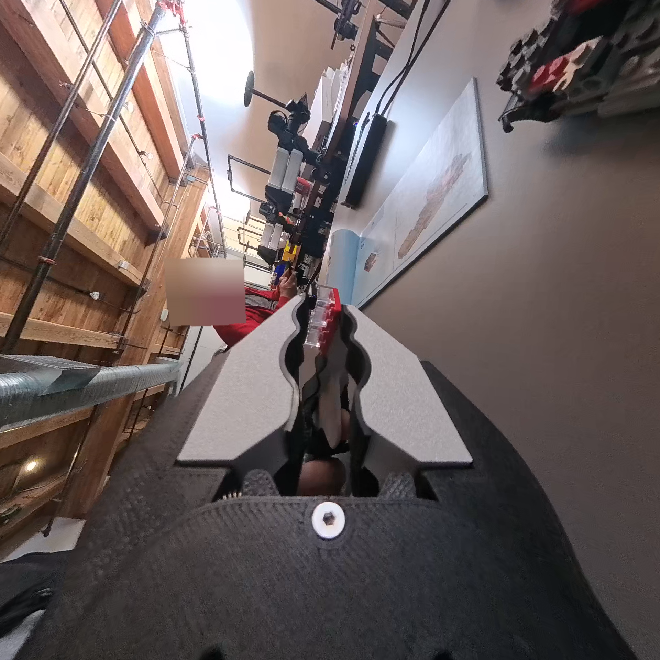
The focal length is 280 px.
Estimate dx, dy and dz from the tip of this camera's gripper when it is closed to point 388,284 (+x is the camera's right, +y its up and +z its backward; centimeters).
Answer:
(5.6, 2.7, -10.5)

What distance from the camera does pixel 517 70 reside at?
0.387ft

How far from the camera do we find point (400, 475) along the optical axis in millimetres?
61

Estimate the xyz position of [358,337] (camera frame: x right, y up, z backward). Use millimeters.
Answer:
(11, -3, -107)

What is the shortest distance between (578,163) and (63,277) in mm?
5008

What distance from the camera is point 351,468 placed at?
220 millimetres

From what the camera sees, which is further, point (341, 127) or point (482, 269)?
point (341, 127)

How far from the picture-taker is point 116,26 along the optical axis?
3.108m

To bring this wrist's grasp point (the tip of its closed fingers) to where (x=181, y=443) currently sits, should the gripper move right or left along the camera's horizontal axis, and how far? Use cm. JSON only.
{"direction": "left", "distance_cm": 3.4}

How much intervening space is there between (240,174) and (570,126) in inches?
221.37

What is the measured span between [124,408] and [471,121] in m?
5.969

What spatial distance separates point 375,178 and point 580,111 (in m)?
0.316

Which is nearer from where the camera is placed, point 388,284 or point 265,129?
point 388,284

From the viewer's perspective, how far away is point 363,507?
5.2 cm

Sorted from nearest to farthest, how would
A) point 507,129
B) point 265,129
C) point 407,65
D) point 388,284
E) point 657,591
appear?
point 657,591 < point 507,129 < point 388,284 < point 407,65 < point 265,129

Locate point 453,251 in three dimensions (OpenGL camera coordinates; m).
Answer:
(0.080, 0.051, -0.179)

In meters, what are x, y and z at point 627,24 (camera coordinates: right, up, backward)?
(0.097, 0.100, -0.090)

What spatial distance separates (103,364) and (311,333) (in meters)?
6.060

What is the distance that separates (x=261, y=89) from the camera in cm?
392.6

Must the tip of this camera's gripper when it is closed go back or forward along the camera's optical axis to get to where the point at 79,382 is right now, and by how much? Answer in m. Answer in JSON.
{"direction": "forward", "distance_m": 2.691}

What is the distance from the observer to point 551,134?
0.131 meters

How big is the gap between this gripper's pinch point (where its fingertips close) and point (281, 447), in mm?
95

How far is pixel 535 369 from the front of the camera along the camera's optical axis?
10.9 cm

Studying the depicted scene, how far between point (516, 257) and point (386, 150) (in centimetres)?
33.2

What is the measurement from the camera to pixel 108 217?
413.5 centimetres

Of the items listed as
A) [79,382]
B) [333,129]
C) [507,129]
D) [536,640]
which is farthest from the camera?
[79,382]

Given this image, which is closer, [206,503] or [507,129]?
[206,503]
